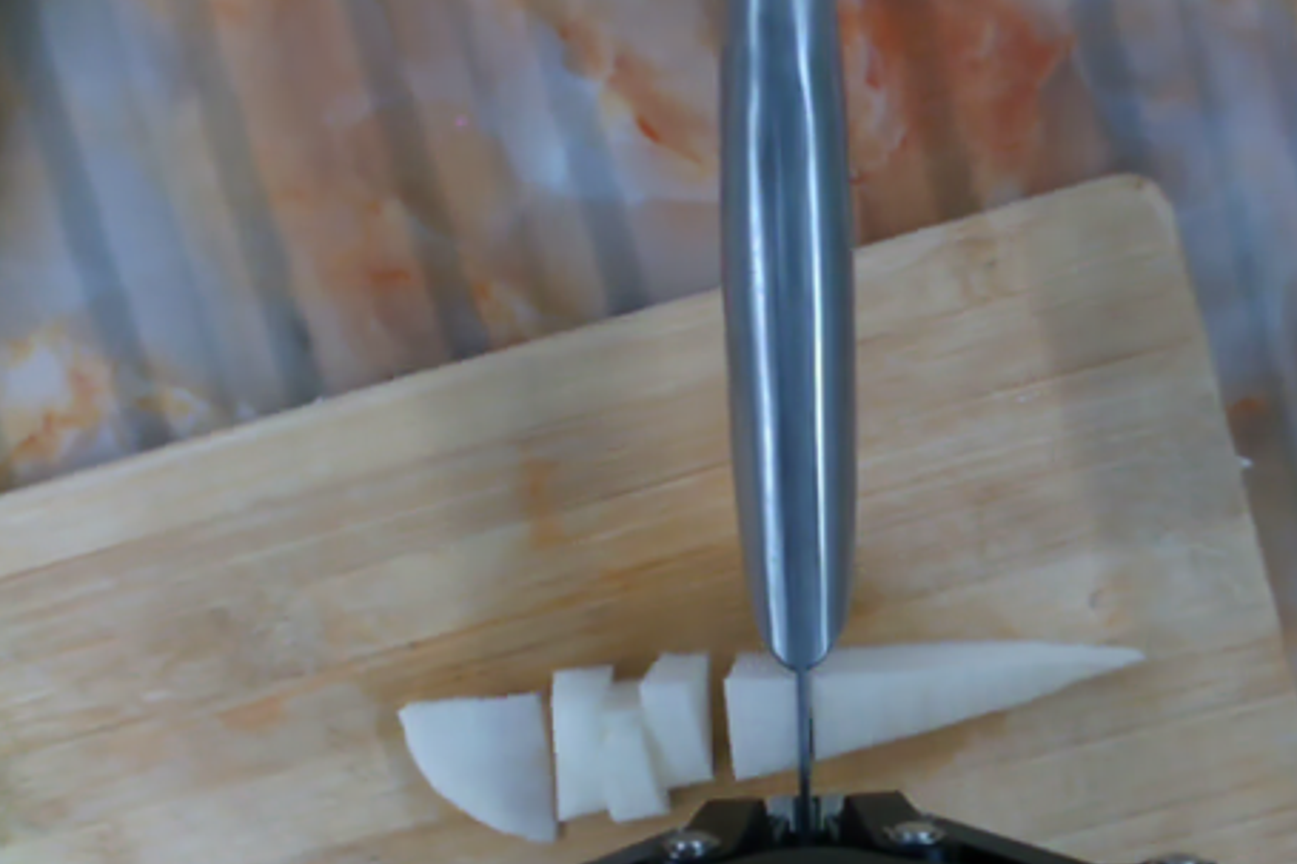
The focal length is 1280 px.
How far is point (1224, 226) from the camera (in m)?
0.298
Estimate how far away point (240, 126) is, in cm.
30.4
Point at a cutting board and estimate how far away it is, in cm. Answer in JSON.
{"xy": [181, 614], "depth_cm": 30.1}
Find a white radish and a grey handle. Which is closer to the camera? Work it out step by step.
White radish: at (477, 742), depth ≈ 29.3 cm
Grey handle: at (788, 220), depth ≈ 16.3 cm
Depths: 16.3 < 29.3
Closer to the camera: grey handle
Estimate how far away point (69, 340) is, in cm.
31.2
